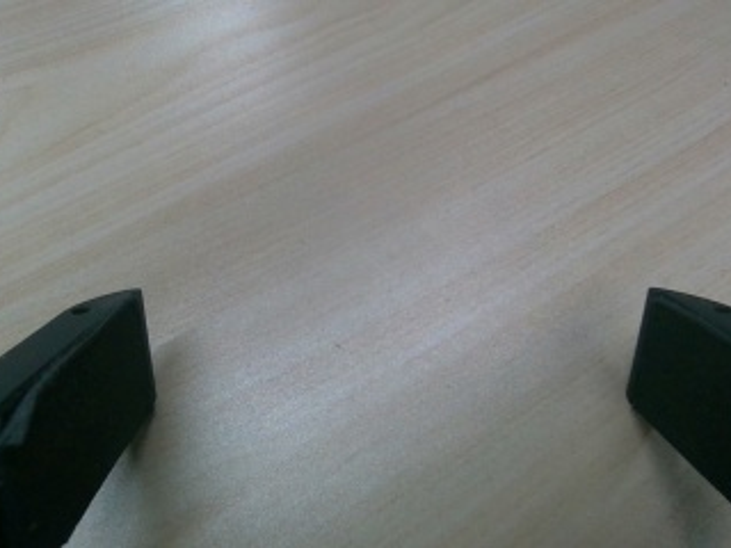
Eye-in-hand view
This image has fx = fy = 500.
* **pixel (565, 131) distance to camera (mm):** 137
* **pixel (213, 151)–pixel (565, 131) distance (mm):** 95
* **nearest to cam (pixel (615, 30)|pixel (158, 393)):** pixel (158, 393)
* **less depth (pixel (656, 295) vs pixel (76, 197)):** pixel (656, 295)
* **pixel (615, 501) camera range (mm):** 100
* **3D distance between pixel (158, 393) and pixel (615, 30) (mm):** 164
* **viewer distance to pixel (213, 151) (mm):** 131
